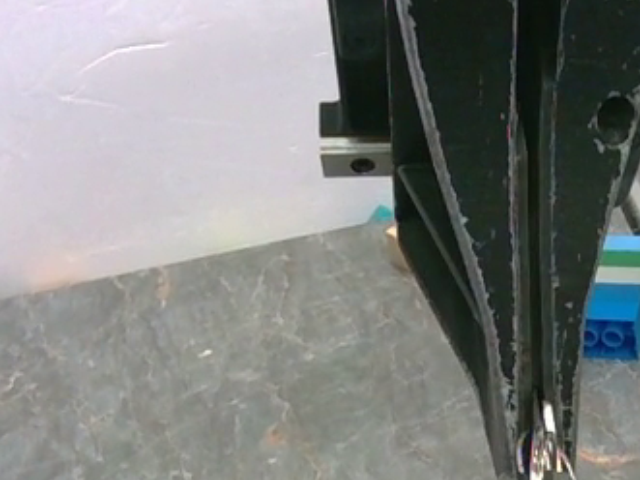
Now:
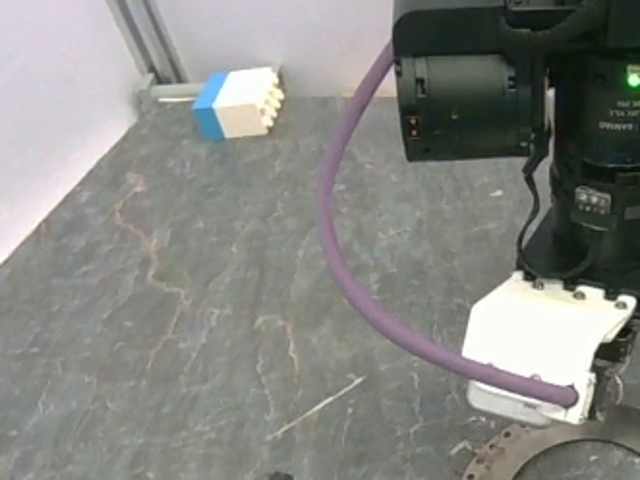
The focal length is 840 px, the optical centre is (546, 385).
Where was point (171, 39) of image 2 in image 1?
out of view
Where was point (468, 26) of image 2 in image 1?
moved
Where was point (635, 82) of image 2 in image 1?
moved
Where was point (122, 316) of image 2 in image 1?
out of view
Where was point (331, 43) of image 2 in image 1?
[4, 241]
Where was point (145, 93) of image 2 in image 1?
out of view
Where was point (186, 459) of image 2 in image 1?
out of view
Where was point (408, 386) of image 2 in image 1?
out of view
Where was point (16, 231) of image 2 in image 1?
out of view
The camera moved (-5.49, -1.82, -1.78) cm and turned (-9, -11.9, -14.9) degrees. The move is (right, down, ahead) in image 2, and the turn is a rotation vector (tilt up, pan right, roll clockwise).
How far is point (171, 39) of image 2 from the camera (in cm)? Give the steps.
Same point in image 1: out of view, so can't triangulate
Estimated depth ≈ 80.9 cm
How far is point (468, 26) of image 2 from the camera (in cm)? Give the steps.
Same point in image 1: it moved, so can't triangulate
Estimated depth ≈ 30.8 cm
